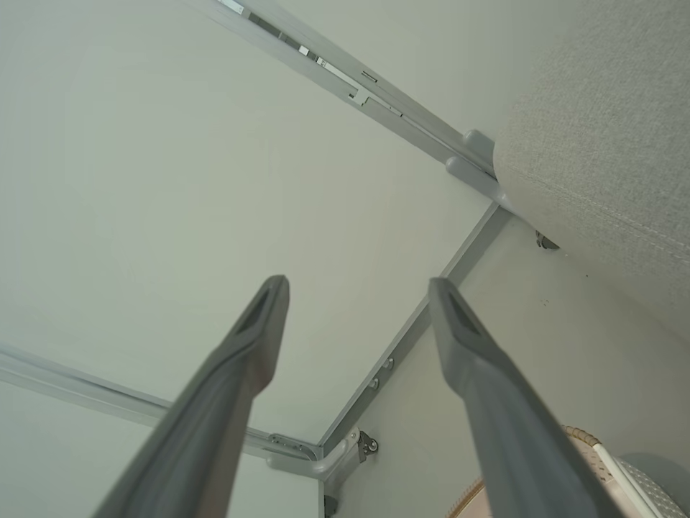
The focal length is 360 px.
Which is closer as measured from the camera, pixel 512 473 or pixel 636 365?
pixel 512 473

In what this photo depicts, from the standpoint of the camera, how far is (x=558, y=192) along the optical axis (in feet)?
1.067

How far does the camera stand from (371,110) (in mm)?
754

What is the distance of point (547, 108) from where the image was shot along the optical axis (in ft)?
1.163

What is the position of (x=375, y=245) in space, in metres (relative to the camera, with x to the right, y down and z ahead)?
(0.077, -0.033, 0.879)

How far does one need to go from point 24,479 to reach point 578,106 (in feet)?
3.640

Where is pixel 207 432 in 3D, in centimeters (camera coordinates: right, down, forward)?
(-2.6, 3.2, 6.5)

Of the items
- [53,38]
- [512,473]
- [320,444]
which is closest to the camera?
[512,473]

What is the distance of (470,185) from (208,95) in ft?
1.996

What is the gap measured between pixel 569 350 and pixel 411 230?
41.7cm

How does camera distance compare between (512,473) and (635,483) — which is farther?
(635,483)

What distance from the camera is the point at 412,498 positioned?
773 millimetres

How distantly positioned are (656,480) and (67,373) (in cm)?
125.2

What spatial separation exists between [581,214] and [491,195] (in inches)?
21.91

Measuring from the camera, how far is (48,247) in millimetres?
823

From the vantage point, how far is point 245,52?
2.286ft

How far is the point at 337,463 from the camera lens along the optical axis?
3.224 feet

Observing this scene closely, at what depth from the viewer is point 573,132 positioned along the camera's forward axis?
30.9 centimetres

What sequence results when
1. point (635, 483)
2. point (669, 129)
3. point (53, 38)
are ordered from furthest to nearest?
point (53, 38) > point (635, 483) > point (669, 129)

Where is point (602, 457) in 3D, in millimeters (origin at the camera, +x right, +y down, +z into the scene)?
(254, 196, 337)

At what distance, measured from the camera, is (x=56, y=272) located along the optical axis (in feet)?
2.784

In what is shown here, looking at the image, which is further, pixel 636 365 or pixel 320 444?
pixel 320 444

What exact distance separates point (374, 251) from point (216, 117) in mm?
469
